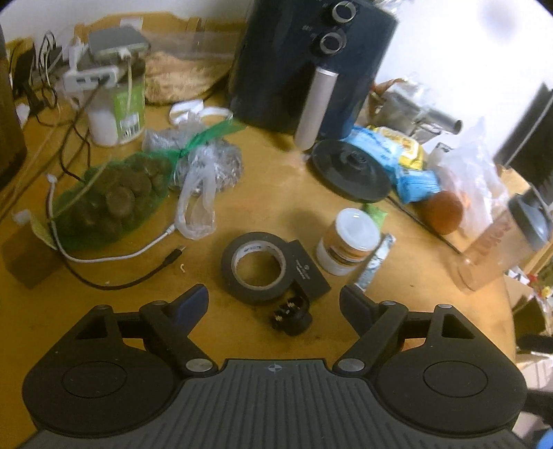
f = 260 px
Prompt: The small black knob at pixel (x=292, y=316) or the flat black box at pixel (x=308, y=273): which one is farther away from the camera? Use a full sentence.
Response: Between the flat black box at pixel (x=308, y=273) and the small black knob at pixel (x=292, y=316), the one that lies farther from the camera is the flat black box.

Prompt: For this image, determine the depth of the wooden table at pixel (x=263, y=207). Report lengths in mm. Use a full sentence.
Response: The wooden table at pixel (x=263, y=207) appears at a camera distance of 331 mm.

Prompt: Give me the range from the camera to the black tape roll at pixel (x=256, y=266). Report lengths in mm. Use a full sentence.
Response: The distance from the camera to the black tape roll at pixel (x=256, y=266) is 278 mm.

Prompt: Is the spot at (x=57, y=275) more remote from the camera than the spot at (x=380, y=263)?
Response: no

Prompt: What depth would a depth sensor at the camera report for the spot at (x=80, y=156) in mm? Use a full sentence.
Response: Seen from the camera, the spot at (x=80, y=156) lies at a depth of 297 mm.

